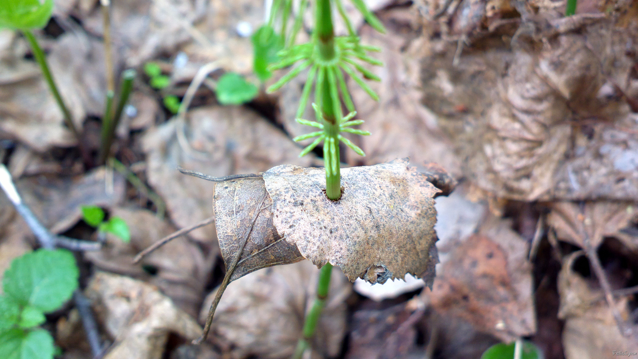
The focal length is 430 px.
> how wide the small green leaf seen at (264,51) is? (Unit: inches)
0.4in
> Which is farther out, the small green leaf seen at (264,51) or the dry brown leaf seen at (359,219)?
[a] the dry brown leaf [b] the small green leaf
b
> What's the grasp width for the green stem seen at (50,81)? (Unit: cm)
0.3cm
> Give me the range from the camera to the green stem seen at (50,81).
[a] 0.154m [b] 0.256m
a
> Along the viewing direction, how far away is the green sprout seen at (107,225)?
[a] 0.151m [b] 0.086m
a
